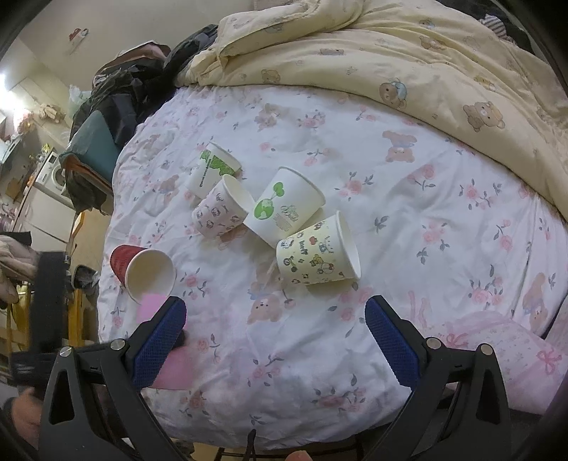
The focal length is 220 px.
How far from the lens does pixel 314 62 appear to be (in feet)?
1.063

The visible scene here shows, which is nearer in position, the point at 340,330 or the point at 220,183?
the point at 340,330

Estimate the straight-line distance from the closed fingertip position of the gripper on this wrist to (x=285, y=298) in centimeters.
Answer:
11.7

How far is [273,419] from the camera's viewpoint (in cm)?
17.9

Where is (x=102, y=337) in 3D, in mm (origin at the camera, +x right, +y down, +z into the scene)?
(-320, 188, 277)

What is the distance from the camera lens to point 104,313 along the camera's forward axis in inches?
11.95

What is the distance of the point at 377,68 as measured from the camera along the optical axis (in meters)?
0.257

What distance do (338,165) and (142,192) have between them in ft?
1.444

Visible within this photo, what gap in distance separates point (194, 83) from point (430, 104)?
0.817m

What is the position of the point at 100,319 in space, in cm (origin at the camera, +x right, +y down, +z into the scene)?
(-33.9, 16.3, 30.0)

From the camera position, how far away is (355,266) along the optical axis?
210 mm

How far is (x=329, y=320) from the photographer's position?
20.8cm

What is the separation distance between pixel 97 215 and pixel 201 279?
2083mm

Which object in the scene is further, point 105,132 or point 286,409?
point 105,132

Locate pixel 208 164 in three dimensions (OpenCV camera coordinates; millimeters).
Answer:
(-101, -107, 308)

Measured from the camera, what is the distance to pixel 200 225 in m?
0.277

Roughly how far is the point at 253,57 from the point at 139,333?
1.936 feet

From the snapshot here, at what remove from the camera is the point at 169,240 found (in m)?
0.346

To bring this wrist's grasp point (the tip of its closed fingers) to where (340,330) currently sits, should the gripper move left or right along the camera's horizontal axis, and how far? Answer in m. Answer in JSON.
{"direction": "right", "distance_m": 0.064}

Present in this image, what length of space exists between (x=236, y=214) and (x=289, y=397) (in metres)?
0.221

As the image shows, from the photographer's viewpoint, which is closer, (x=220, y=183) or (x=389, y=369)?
(x=389, y=369)

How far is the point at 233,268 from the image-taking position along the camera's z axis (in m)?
0.284

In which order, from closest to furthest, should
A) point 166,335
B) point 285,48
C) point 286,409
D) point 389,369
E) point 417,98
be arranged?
point 166,335, point 389,369, point 286,409, point 417,98, point 285,48

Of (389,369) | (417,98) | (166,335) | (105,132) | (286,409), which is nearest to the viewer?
(166,335)

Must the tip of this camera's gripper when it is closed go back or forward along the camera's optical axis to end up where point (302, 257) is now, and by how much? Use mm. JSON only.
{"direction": "forward", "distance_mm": 71}

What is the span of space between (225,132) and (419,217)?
40.6 centimetres

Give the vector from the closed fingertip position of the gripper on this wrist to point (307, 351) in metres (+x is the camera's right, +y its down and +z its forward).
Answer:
(0.032, 0.082, 0.071)
